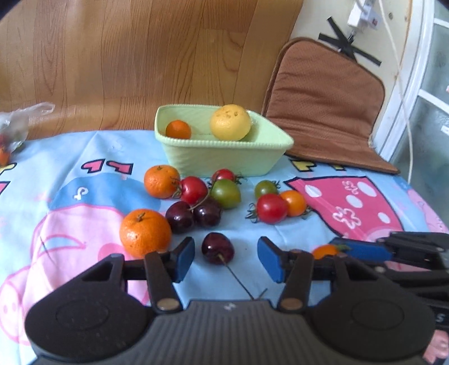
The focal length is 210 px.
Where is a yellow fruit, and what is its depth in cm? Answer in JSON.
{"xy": [231, 122], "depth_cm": 30.4}
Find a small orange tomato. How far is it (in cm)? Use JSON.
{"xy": [297, 203], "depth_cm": 20.8}
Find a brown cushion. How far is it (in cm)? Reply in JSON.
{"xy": [326, 100], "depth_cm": 41.8}
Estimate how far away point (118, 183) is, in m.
0.211
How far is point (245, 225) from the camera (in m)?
0.198
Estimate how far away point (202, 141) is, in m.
0.203
